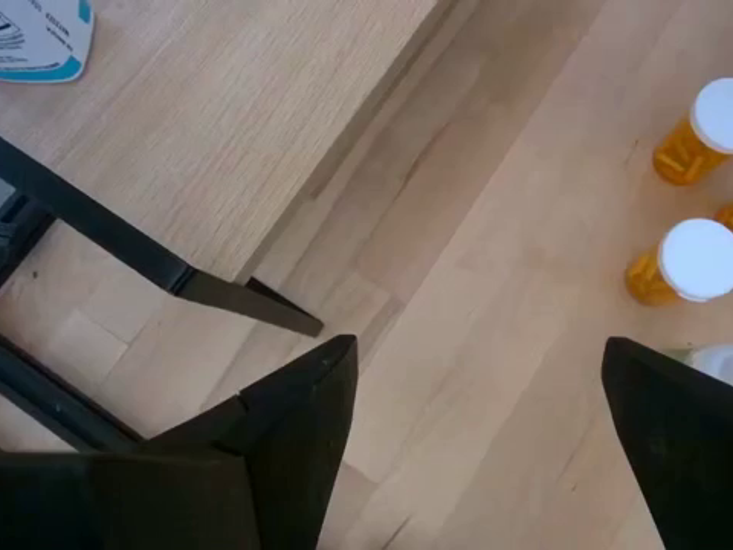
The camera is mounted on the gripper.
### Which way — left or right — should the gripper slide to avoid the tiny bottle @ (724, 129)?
Left.

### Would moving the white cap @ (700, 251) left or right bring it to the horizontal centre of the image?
Left.

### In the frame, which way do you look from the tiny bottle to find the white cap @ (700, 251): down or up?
Down.

